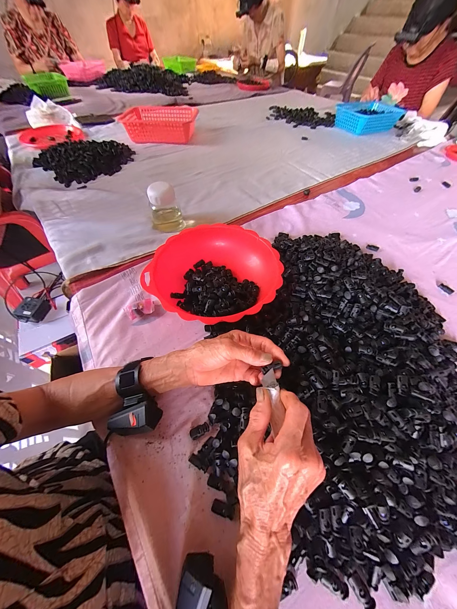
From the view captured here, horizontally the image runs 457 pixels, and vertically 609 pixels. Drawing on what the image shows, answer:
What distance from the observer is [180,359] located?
11.15 inches

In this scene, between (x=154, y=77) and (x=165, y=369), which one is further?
(x=154, y=77)

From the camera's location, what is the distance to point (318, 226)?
586mm

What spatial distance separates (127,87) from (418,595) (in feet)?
6.875

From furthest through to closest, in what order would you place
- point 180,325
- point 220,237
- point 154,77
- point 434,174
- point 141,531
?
point 154,77 > point 434,174 > point 220,237 > point 180,325 > point 141,531

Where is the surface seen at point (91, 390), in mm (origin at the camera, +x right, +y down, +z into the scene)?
(-194, 121, 301)

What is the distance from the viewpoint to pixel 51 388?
0.308 meters

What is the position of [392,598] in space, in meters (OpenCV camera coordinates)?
(0.169, 0.302, 0.219)

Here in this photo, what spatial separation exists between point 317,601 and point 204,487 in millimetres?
152

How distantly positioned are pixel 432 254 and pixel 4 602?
33.79 inches

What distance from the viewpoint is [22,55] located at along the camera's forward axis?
1.433 meters

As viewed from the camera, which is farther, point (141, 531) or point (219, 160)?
point (219, 160)

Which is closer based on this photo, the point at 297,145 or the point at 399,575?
the point at 399,575

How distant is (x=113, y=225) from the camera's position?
56.9 cm

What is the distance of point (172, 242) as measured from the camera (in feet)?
1.468

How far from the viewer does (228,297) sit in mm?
402

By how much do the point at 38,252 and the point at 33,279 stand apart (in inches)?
19.51

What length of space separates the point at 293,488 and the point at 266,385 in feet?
0.317

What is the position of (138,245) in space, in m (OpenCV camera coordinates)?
(-0.223, -0.147, 0.530)

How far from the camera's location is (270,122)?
107.9cm

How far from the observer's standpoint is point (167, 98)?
4.112ft

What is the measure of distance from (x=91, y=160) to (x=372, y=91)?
1.462m

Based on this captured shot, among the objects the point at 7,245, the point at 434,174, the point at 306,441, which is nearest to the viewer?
the point at 306,441
